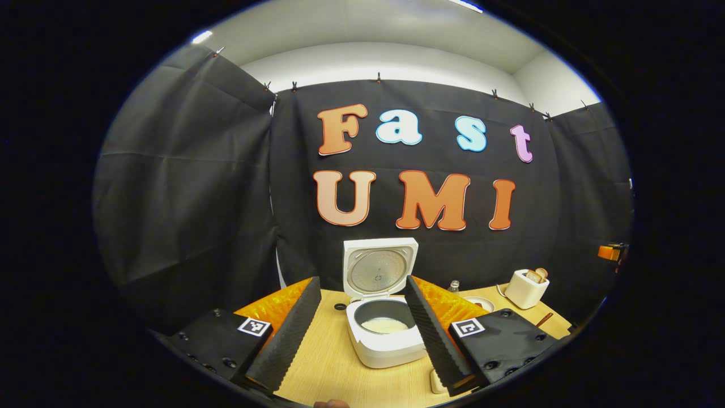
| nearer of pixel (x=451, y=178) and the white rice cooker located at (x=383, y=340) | The white rice cooker located at (x=383, y=340). |
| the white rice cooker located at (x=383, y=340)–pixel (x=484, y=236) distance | 0.801 m. |
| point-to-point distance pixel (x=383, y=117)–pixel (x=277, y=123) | 0.640 m. |
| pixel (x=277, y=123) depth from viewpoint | 0.921 m. |
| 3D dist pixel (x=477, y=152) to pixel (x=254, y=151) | 1.186 m. |
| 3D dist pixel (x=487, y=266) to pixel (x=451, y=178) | 0.611 m. |
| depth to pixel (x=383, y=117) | 0.844 m. |
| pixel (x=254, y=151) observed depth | 0.806 m. |
